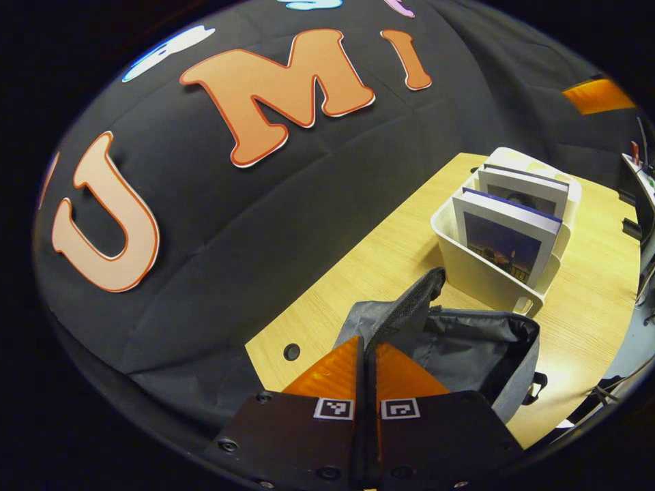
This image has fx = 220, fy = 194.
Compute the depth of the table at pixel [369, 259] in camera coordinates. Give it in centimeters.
59.3
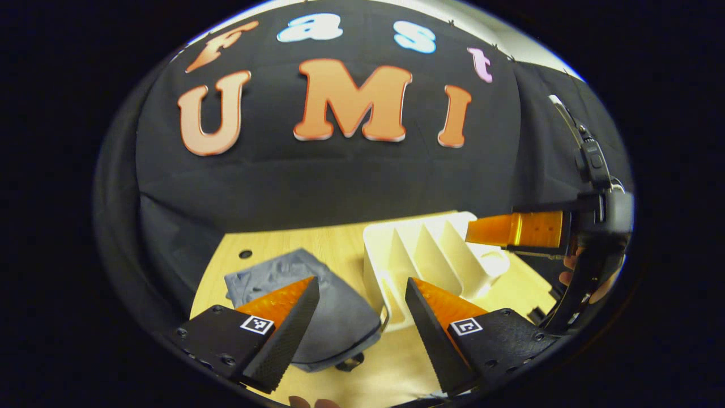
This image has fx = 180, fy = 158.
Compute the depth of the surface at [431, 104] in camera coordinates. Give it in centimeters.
51.5
